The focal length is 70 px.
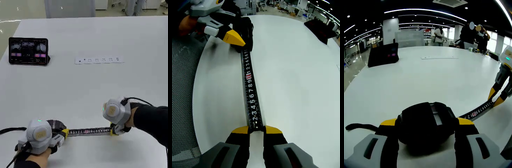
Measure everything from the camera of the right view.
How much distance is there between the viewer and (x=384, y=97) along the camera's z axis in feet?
0.65

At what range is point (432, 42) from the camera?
270.6 centimetres

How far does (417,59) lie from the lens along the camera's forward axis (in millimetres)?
459

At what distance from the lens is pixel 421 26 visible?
4.84 metres

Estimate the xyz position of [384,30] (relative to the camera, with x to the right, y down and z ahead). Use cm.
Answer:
(-259.8, -317.1, 300.1)

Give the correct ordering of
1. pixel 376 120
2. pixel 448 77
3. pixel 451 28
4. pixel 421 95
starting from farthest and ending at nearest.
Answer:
pixel 451 28 → pixel 448 77 → pixel 421 95 → pixel 376 120

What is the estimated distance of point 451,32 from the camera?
512.9cm

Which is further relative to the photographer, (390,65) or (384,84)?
(390,65)

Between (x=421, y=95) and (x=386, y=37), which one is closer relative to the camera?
(x=421, y=95)

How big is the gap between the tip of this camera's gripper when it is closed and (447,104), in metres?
0.09

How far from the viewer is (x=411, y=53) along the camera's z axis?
1.971 ft

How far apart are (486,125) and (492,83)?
0.875ft

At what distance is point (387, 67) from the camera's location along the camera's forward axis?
37.2cm

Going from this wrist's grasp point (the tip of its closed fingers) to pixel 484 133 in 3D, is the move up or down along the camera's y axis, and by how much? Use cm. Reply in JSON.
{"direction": "down", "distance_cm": 5.9}

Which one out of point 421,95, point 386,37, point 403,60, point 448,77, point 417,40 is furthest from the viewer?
point 386,37

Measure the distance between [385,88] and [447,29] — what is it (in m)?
7.16

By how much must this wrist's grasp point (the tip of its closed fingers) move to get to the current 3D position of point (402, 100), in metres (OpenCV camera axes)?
(-0.076, -0.014, 0.078)

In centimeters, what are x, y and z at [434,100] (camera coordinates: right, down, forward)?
(1.9, 4.5, 20.1)

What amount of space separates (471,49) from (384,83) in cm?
135.5

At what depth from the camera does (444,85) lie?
0.25 m

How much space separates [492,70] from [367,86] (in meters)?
0.81

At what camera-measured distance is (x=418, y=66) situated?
1.239 feet

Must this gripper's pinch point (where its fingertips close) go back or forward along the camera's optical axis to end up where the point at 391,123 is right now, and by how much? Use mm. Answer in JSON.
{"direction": "back", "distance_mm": 35}

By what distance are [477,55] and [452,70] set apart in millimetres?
880

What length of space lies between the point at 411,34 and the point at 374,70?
0.90 m

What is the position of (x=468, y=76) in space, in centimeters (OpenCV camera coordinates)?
(19.6, -3.9, 32.0)

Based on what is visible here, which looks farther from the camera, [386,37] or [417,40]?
[386,37]
